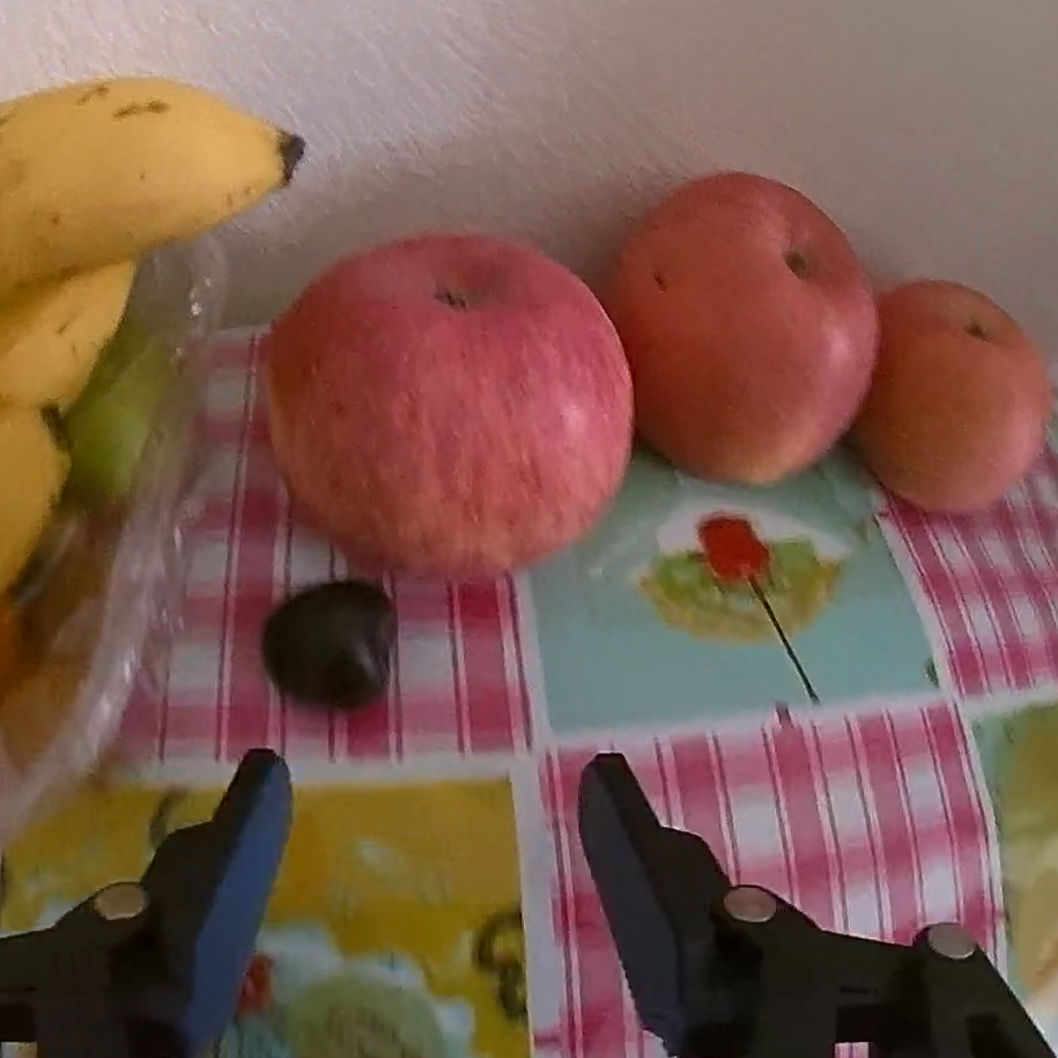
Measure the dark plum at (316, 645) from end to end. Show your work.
True size ≈ 3.0 cm
Edge pixels: (260, 645), (397, 645)
Size in the image = 397 − 260 = 137 px
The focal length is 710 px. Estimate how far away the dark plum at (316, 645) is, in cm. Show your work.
Depth = focal length × true size / size in the image = 710 × 3.0 / 137 = 15.5 cm
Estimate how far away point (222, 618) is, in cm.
16.2
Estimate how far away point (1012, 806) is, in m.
0.138
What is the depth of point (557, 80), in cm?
17.6
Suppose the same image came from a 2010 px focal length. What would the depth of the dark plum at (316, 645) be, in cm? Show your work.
Depth = focal length × true size / size in the image = 2010 × 3.0 / 137 = 44.0 cm
